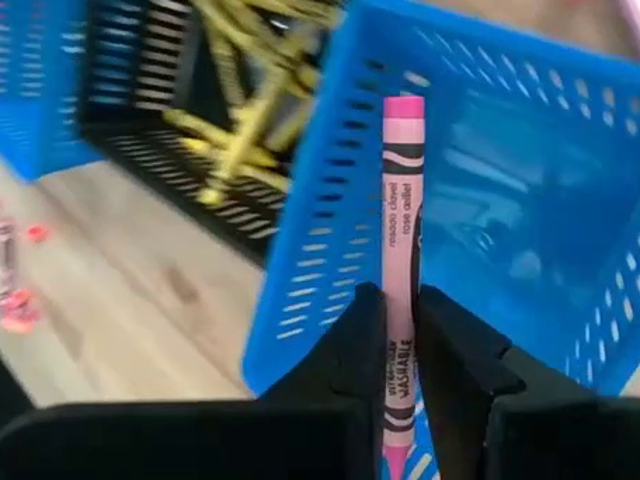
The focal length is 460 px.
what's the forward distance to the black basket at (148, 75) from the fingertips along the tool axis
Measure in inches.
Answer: 6.5 in
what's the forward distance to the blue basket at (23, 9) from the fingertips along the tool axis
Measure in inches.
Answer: 9.2 in
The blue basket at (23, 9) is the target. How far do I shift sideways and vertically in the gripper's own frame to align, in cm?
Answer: left by 23.7 cm; up by 8.6 cm
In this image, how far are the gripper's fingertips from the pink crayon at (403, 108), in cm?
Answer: 4.7 cm
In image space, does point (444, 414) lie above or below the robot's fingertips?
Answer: below
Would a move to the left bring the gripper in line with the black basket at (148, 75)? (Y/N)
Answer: Y
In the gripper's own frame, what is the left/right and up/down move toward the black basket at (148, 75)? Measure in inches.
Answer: left by 5.1 in; up by 1.8 in
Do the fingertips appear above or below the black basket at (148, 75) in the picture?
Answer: below
